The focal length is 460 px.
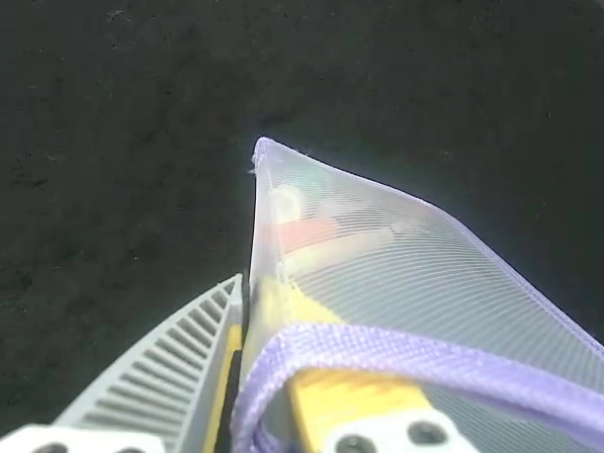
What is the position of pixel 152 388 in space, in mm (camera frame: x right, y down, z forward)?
(-28, 30, 87)

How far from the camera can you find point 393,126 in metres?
0.30

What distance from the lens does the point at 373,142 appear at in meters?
0.30

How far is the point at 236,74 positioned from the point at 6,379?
219mm

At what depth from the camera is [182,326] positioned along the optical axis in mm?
104

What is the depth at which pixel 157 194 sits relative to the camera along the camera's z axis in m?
0.27

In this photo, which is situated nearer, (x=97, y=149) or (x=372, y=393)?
(x=372, y=393)

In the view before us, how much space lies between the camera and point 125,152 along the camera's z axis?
0.27 metres

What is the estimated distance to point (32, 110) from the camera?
26.6cm

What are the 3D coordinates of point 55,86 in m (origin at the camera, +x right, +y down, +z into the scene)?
(-0.146, -0.083, 0.270)

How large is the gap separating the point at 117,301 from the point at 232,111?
0.13 meters

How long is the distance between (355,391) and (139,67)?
0.26 m

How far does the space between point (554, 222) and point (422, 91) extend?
0.405 ft

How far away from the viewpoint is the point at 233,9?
0.966 ft

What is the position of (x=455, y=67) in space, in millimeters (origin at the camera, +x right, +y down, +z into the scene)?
(104, -107, 311)

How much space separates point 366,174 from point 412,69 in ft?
0.26

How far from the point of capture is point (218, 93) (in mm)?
287

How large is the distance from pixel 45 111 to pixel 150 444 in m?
0.25

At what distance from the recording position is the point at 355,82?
0.30m

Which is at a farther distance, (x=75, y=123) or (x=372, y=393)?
(x=75, y=123)
